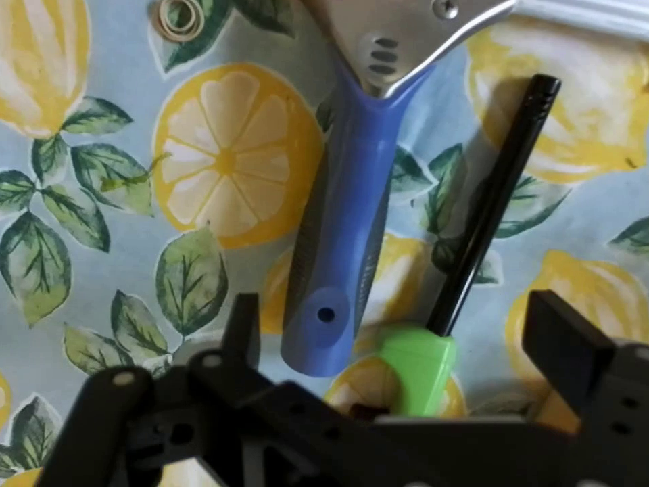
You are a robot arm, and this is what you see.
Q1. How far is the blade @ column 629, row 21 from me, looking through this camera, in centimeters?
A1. 19.7 cm.

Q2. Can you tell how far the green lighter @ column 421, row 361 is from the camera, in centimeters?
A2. 22.6 cm.

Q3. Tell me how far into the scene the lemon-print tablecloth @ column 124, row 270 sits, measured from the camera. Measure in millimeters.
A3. 226 mm.

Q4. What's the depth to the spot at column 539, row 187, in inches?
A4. 8.7 in.

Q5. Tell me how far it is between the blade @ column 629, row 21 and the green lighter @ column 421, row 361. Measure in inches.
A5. 6.3 in.

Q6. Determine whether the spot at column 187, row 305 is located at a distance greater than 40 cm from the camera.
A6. Nope.

